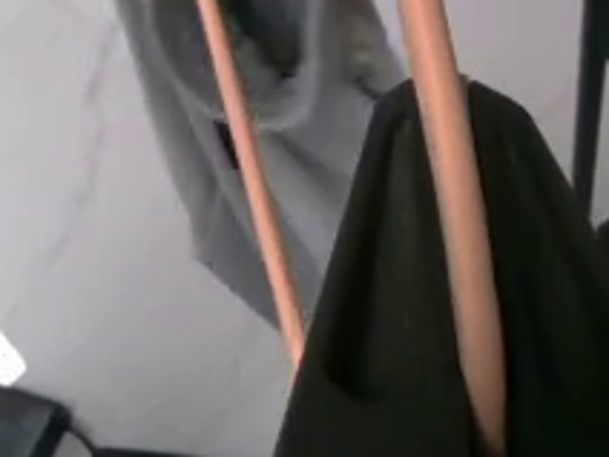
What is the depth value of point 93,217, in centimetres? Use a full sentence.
The camera is separated from point 93,217 by 137.4cm.
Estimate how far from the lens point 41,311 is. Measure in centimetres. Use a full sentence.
Point 41,311 lies at roughly 131.0cm from the camera.
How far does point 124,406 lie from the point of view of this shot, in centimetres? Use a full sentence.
Point 124,406 sits 122.3cm from the camera.
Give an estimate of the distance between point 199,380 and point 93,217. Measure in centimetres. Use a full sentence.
distance from point 199,380 to point 93,217 is roughly 30.9cm
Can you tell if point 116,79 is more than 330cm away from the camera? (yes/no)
No
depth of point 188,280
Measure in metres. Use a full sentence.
Along the camera's viewing axis, point 188,280 is 1.294m out.
